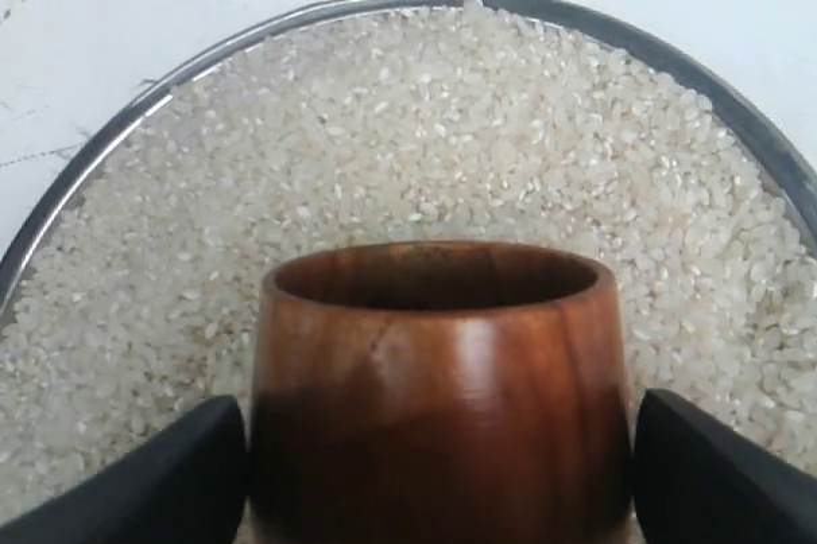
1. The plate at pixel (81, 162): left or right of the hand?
Left
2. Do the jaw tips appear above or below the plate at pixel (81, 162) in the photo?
Below
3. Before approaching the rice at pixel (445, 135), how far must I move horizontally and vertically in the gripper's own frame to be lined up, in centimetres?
Right 0.3cm, up 5.3cm
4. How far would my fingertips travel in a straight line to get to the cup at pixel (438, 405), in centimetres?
Roughly 3.4cm
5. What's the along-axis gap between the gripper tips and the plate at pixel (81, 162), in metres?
Roughly 0.104m
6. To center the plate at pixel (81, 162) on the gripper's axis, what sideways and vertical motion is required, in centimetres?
Left 10.6cm, up 4.1cm
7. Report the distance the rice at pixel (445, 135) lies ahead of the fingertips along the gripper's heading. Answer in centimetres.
Roughly 7.6cm
